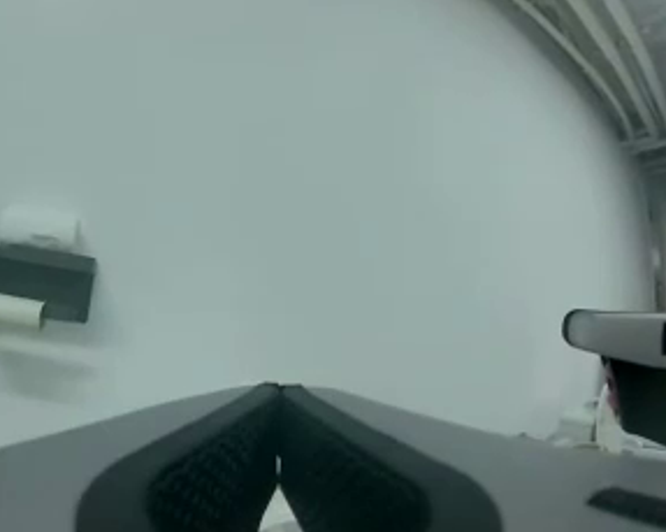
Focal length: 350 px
<question>Point to the bare wall.</question>
<answer>(221, 45)</answer>
<question>Depth to the paper holder, please.</question>
<answer>Roughly 39.1 cm</answer>
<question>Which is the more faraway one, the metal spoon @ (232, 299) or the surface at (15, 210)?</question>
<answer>No metal spoon in view</answer>
